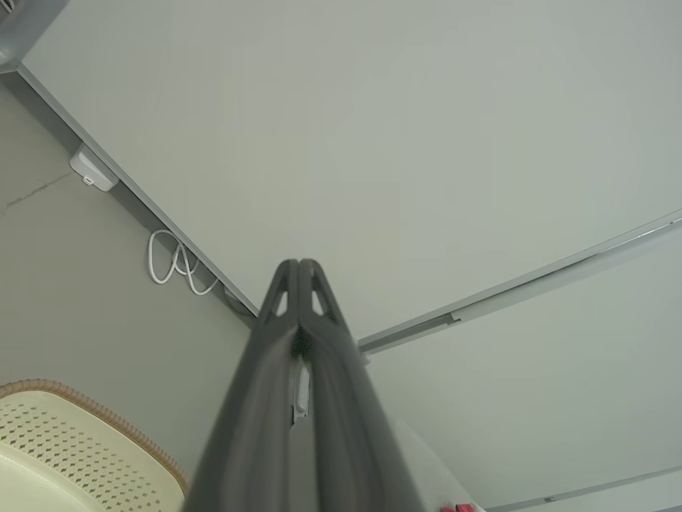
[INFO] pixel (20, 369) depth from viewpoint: 432 mm.
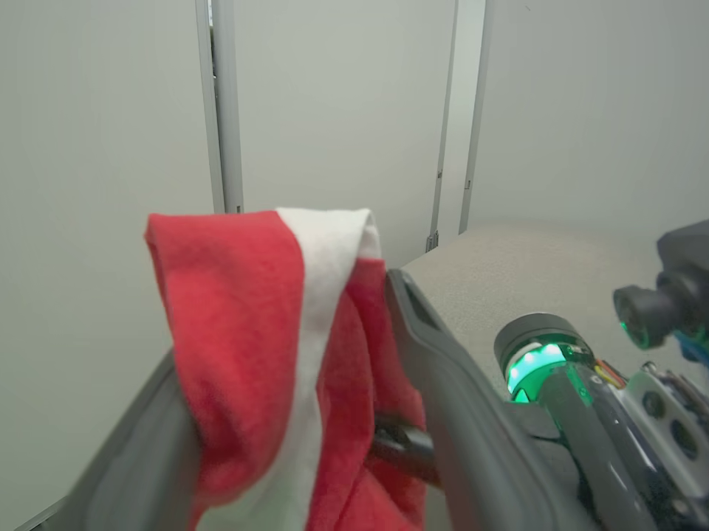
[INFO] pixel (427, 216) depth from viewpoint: 1554 mm.
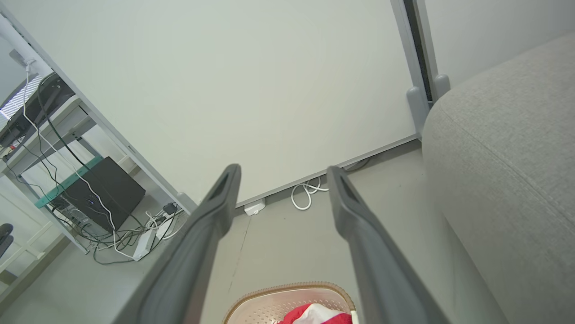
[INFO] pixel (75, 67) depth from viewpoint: 676 mm.
